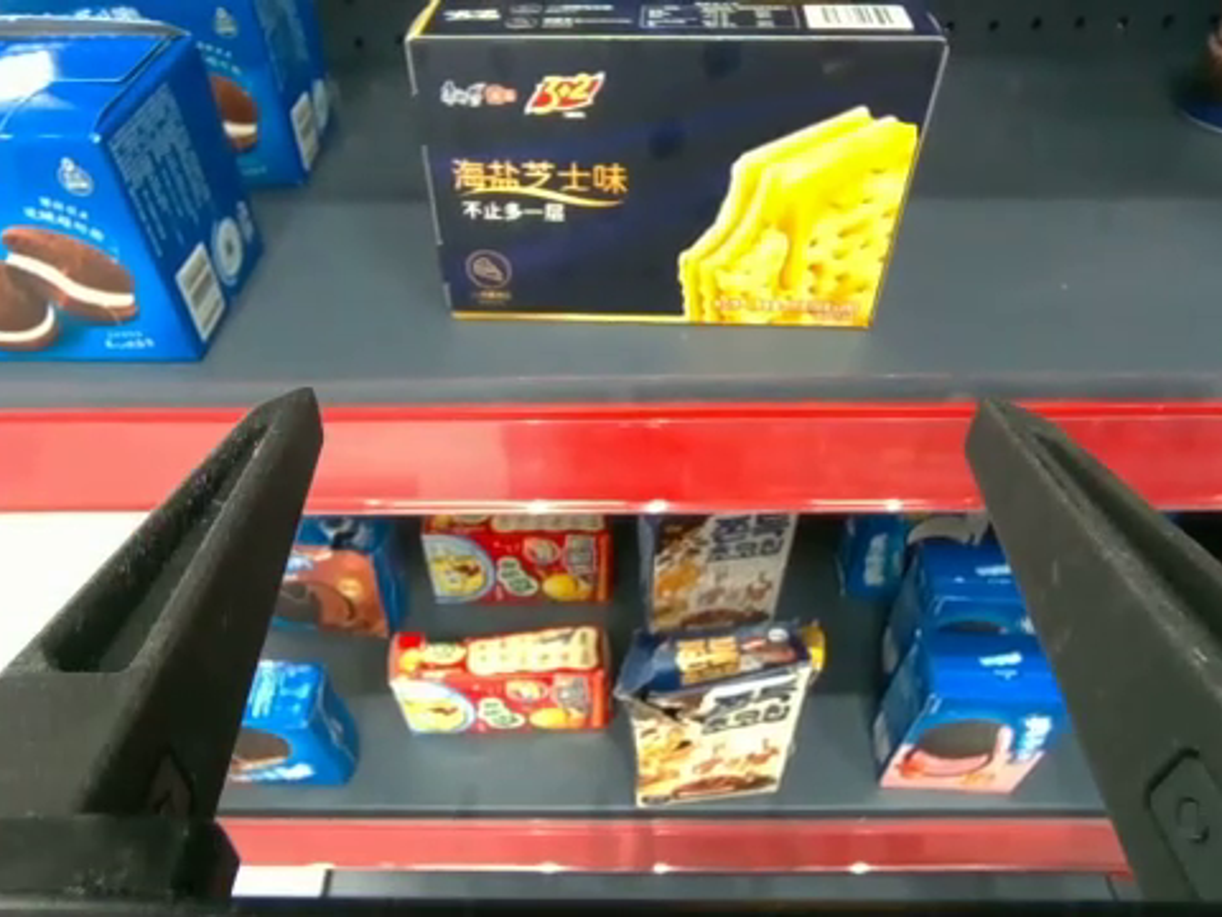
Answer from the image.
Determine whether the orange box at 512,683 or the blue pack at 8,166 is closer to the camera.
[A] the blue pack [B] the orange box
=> A
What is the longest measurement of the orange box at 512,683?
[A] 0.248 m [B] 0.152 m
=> B
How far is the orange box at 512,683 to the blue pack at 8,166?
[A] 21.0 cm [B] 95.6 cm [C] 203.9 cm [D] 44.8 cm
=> D
